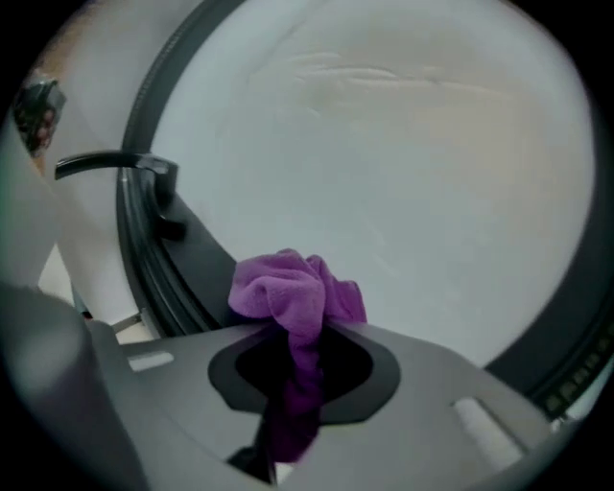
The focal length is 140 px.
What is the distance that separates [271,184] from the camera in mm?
130

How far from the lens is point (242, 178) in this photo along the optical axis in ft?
0.461

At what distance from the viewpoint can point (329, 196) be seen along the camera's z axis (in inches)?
4.58

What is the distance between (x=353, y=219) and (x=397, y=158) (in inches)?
2.34

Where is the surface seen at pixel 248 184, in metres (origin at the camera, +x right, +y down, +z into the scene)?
(-0.062, -0.062, 0.139)

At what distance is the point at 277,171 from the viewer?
0.126m

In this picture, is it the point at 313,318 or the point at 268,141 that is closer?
the point at 313,318

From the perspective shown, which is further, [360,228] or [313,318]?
[360,228]

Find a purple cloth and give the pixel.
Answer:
(296, 294)

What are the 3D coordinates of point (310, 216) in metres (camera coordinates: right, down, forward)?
(0.002, -0.024, 0.126)

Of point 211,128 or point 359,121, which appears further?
point 211,128

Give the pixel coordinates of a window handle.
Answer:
(116, 165)

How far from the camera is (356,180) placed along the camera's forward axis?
0.106 meters

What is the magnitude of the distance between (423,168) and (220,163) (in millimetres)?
209

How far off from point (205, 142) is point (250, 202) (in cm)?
13.2

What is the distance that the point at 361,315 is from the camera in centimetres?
9.7

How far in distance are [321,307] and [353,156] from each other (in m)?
0.113

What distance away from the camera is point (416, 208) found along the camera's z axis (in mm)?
95

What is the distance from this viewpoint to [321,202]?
120mm
